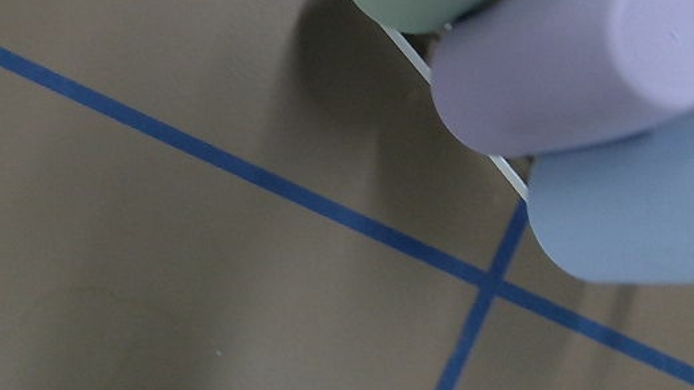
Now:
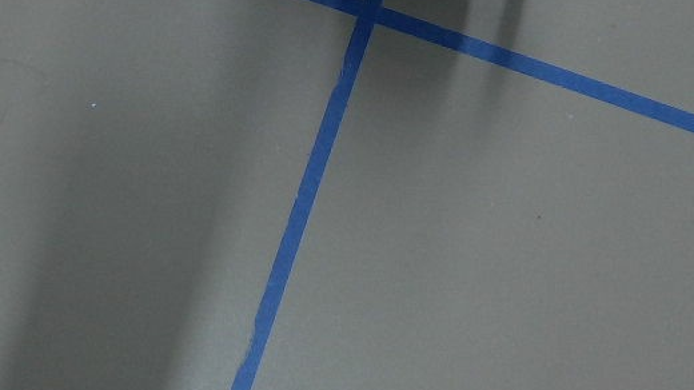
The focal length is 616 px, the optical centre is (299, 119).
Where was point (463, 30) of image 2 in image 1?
[578, 309]
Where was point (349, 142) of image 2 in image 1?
out of view
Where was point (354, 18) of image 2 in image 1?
[477, 288]
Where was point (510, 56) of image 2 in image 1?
[619, 339]
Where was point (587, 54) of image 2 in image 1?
[690, 343]
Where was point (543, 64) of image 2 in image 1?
[649, 350]
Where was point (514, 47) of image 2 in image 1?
[623, 330]
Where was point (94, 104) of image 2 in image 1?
[220, 353]
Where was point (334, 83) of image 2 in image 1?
[452, 352]
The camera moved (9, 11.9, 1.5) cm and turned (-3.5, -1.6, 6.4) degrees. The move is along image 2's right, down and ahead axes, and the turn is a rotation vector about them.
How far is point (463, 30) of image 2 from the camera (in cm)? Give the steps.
Same point in image 1: (578, 309)
Lens distortion: small
With the camera's turn undone = (578, 309) rotated by (3.5, 1.6, -6.4) degrees = (612, 238)
Disparity in y = 238 - 30 = 208 px
Pixels from centre = 238 - 119 = 119 px
Depth = (focal length * move down - pixels from centre * move ahead) / disparity = (616 * 11.9 - 119 * 1.5) / 208 = (7330.4 - 178.5) / 208 = 7151.9 / 208 = 34.4 cm
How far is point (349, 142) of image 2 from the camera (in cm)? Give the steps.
Same point in image 1: out of view, so can't triangulate
Depth: about 33.7 cm
